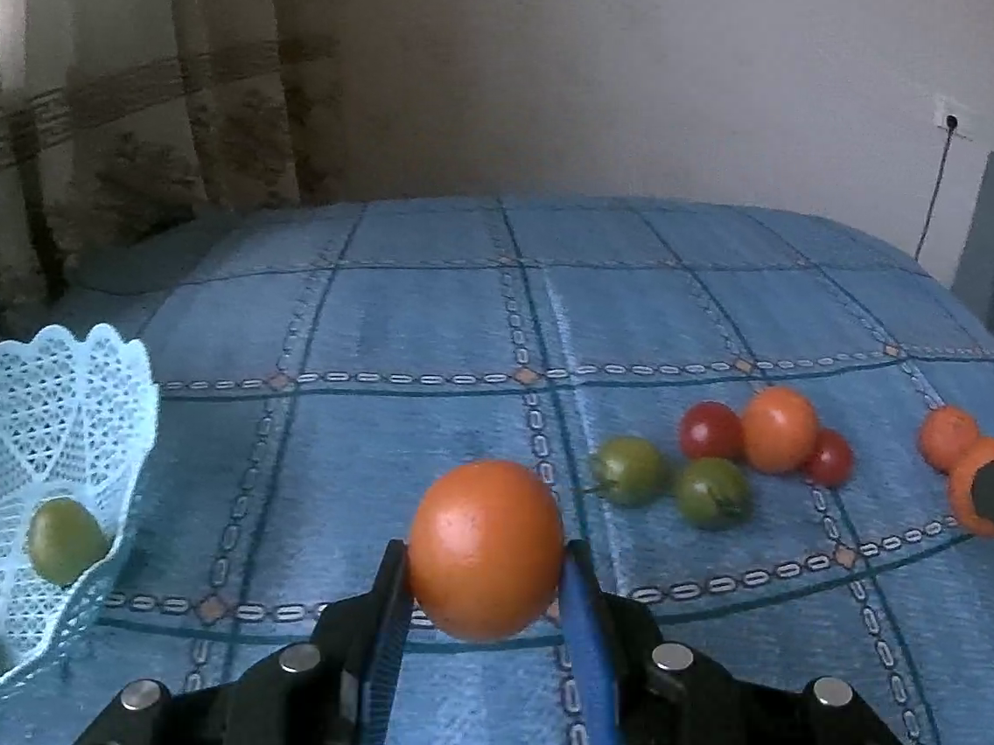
- Would moving the green fruit at pixel x=713, y=495 a bit to the left, as the camera sees it, bring it sideways closer to the orange at pixel x=485, y=534?
(A) yes
(B) no
- (A) yes
- Is there more horizontal room between the blue checked cloth at pixel x=344, y=352 and the left edge of the photo than between it and the right edge?
(A) no
(B) yes
- (A) no
- If this photo were rotated 360 degrees, which side would the pale lattice basket at pixel x=57, y=415 be on, left or right?
(A) right
(B) left
- (B) left
- To shift the view from the green fruit at pixel x=713, y=495 toward the orange at pixel x=485, y=534, should the camera pan right or left?
(A) left
(B) right
- (A) left
